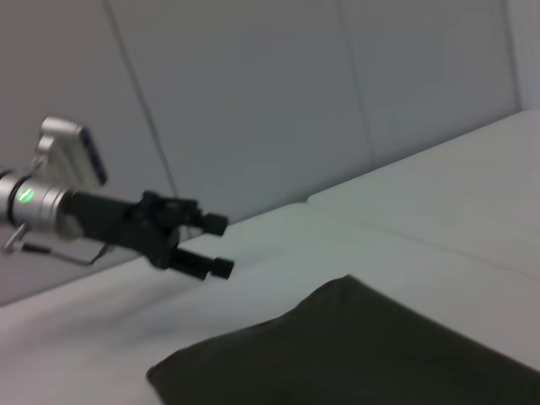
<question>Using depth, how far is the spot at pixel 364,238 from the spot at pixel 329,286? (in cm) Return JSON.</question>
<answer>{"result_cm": 14.1}</answer>
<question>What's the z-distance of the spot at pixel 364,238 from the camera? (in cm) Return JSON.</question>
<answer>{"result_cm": 68.1}</answer>
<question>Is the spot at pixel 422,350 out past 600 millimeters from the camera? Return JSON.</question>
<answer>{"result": false}</answer>
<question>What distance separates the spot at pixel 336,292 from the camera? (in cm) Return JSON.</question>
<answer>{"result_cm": 54.3}</answer>
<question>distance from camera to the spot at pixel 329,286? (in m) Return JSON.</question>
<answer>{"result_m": 0.562}</answer>
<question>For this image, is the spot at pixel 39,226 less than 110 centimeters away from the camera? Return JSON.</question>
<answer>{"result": true}</answer>
